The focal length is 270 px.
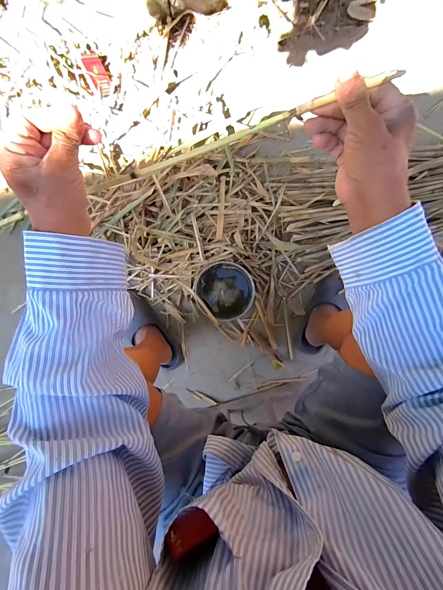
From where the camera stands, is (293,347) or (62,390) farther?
(293,347)

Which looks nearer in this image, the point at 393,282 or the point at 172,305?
the point at 393,282

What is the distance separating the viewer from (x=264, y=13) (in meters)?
0.743

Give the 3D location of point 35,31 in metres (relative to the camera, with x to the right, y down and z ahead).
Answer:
(-0.492, -0.697, 0.712)

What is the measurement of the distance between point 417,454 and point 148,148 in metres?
0.889

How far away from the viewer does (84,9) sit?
2.304 feet

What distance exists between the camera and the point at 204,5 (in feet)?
2.373

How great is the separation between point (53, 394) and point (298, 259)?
26.03 inches

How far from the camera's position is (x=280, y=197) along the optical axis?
27.48 inches

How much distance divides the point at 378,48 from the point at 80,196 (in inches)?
39.49

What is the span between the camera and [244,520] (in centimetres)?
25.6

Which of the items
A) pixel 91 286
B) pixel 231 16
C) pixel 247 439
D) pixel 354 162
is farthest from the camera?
pixel 231 16

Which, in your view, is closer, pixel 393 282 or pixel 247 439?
pixel 393 282

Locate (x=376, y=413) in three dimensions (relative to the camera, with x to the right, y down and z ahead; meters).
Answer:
(0.206, 0.159, 0.360)

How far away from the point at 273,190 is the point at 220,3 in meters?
0.515

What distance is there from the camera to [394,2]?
75.1cm

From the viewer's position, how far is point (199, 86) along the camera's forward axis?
2.530 feet

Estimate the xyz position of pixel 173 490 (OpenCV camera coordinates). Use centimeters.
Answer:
(-7.2, 29.2, 40.3)

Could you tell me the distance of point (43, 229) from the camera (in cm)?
26.2

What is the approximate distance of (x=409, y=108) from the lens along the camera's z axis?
0.806 feet

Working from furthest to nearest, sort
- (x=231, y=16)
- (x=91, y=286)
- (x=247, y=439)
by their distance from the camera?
(x=231, y=16), (x=247, y=439), (x=91, y=286)

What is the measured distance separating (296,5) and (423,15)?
14.79 inches

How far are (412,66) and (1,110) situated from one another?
124.9 cm
